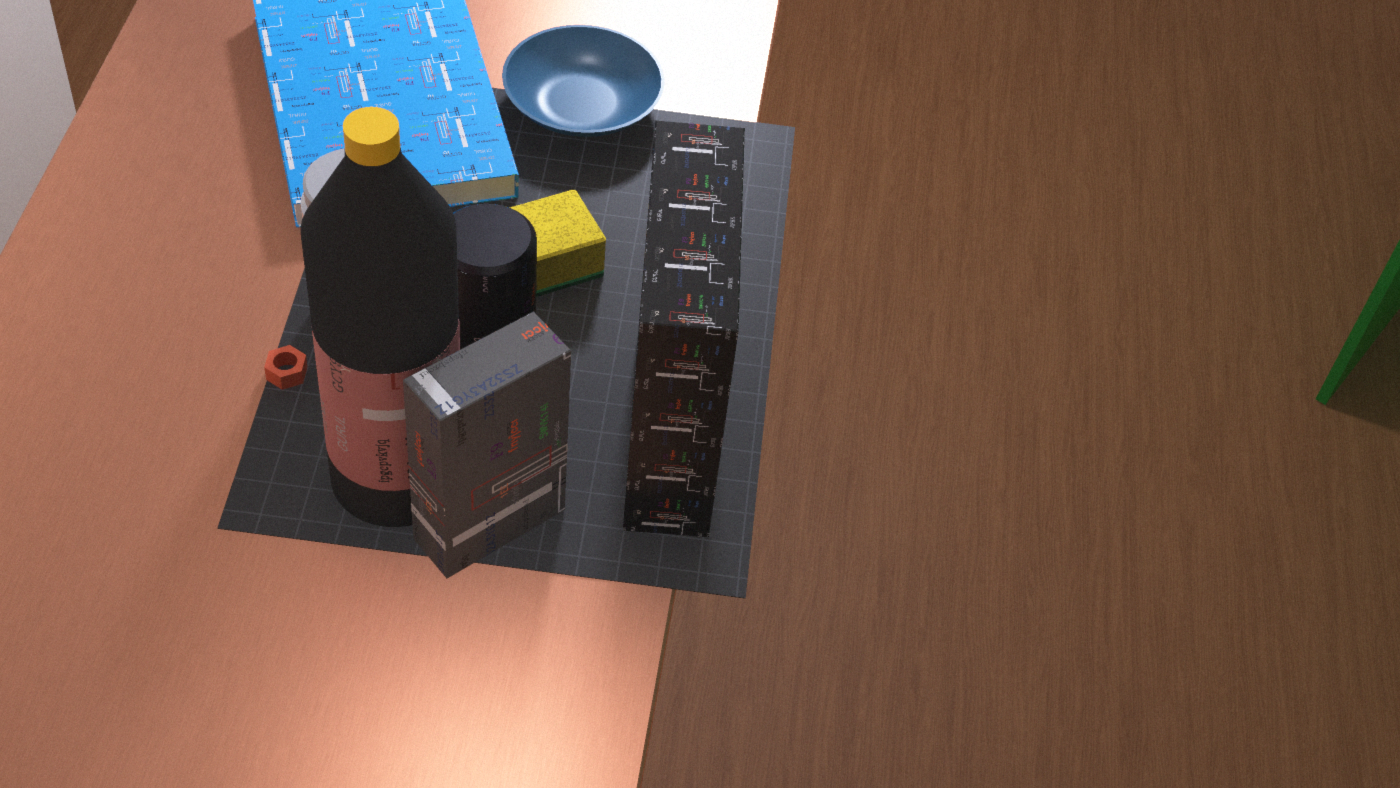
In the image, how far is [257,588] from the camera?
1.171 metres

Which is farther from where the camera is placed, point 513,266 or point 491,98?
point 491,98

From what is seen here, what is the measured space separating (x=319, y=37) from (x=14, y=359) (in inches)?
14.52

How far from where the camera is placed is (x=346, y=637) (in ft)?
3.786

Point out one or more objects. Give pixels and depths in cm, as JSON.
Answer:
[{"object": "box", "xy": [685, 328], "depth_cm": 106.5}]

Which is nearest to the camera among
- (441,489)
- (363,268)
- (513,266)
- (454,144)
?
(363,268)

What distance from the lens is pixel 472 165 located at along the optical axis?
139.4 centimetres

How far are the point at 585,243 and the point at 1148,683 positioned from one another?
3.203 ft

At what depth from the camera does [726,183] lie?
1.142 meters

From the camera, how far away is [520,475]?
116.1cm

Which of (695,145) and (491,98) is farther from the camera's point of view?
(491,98)

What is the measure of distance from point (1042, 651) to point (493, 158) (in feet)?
3.065

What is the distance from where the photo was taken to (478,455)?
1113 millimetres

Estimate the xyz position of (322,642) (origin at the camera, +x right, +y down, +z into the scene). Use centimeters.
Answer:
(-23.5, 15.4, 115.0)

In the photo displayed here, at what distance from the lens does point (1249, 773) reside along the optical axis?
1942mm

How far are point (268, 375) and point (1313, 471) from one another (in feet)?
4.587

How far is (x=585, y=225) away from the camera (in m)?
1.341

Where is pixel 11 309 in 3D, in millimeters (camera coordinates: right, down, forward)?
(-484, -59, 1302)
